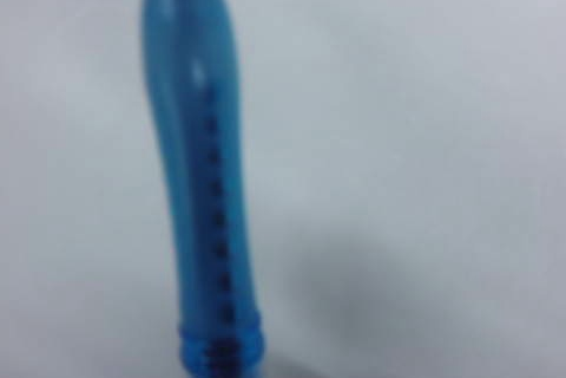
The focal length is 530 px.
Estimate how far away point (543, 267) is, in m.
0.119
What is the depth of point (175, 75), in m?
0.116
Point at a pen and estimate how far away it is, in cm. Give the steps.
Location: (189, 47)
Edge pixels: (169, 199), (241, 192)
Apparent size = sqrt((241 - 169)^2 + (199 - 192)^2) = 72 px
Actual size ≈ 1.7 cm
Depth = focal length * actual size / apparent size = 530 * 1.7 / 72 = 12.5 cm
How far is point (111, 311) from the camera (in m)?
0.130
